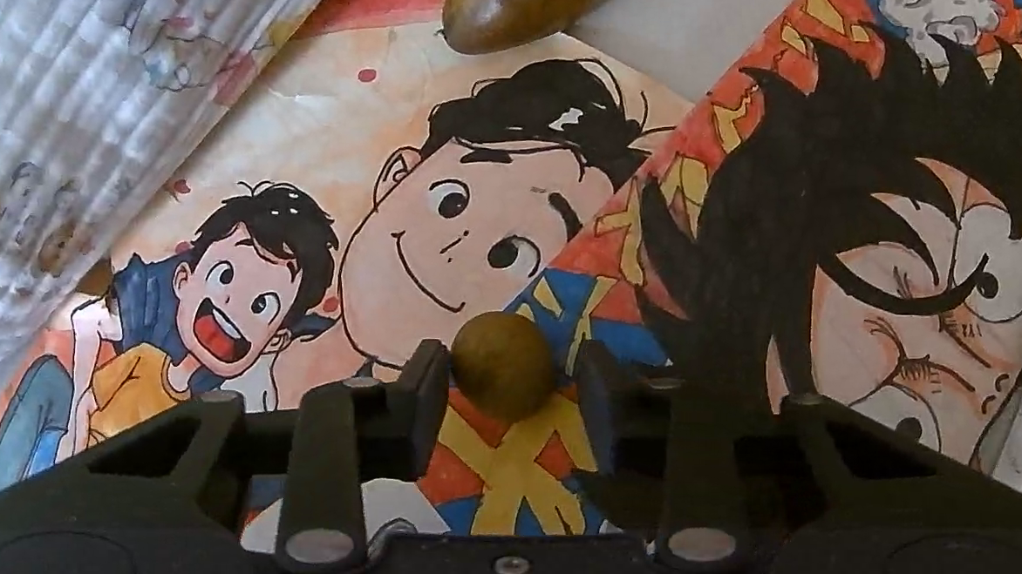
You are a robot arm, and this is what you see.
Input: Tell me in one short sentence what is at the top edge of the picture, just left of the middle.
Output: It is a smooth, rounded brownish-green object that looks like a fruit.
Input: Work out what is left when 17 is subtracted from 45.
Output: 28
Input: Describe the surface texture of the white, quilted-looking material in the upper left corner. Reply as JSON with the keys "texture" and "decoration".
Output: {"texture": "ridged and puckered", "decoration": "faint coloured printed designs"}
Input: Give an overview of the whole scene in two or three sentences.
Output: A black two-fingered gripper reaches in from the bottom of the picture, with a round brownish-green object between its fingertips. Beneath it are colourful cartoon-style drawings of dark-haired characters, some smiling and one with a fierce, scrunched-up expression. A white ridged material covers the upper left corner, and another brownish-green object sits at the top edge.
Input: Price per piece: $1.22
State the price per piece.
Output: $1.22 per piece
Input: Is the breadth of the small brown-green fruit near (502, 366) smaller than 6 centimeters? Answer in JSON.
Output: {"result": true}
